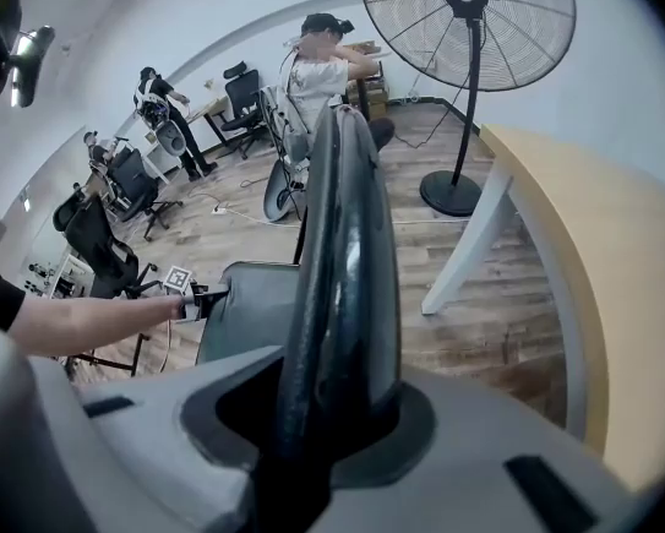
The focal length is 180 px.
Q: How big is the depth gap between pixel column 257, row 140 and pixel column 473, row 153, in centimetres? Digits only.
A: 83.9
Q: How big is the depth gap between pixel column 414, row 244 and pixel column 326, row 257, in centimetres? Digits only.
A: 92.5
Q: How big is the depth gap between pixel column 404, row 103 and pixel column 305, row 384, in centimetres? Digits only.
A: 183.8
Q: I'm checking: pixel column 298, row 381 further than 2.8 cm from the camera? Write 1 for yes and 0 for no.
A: 1
